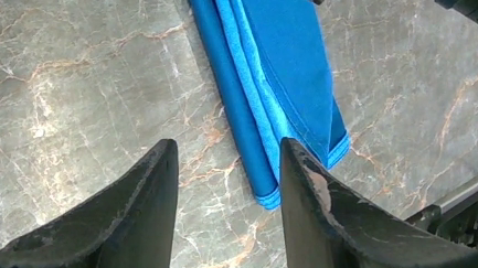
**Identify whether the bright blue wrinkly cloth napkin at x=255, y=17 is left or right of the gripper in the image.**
Right.

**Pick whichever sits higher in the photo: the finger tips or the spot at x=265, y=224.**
The finger tips.

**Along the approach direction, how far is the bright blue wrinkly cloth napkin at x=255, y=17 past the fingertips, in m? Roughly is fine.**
0.14 meters.

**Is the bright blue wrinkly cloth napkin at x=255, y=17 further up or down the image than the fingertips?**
Up.

